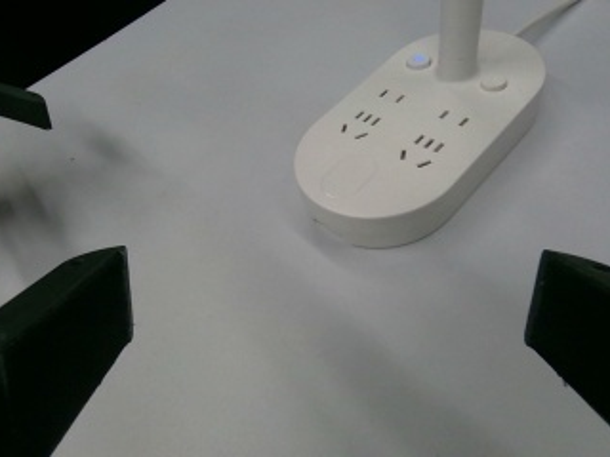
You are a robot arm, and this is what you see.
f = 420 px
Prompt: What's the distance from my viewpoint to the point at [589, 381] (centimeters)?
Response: 8.1 cm.

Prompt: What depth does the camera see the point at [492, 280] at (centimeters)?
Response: 21.4 cm.

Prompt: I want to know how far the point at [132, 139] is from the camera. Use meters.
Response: 0.358 m.

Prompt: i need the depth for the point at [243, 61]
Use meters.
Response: 0.389 m.

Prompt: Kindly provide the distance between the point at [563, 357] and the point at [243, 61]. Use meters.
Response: 0.372 m.

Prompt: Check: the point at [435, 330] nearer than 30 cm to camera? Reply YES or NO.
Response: YES.

